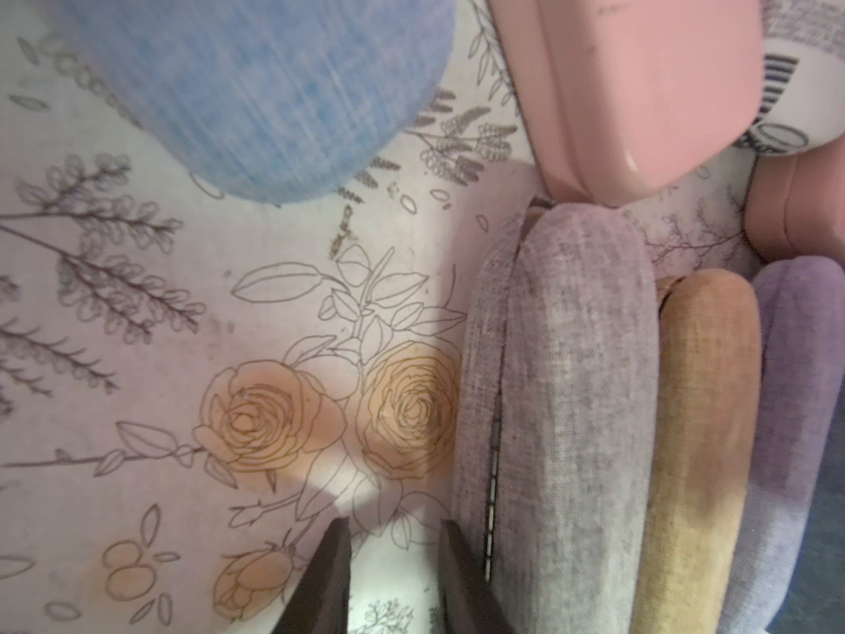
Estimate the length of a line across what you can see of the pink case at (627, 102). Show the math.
True size ≈ 7.1 cm
Edge pixels: (519, 102), (759, 102)
Size in pixels = 759 - 519 = 240 px
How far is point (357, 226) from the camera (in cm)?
9.0
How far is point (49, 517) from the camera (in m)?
0.071
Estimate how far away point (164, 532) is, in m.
0.080
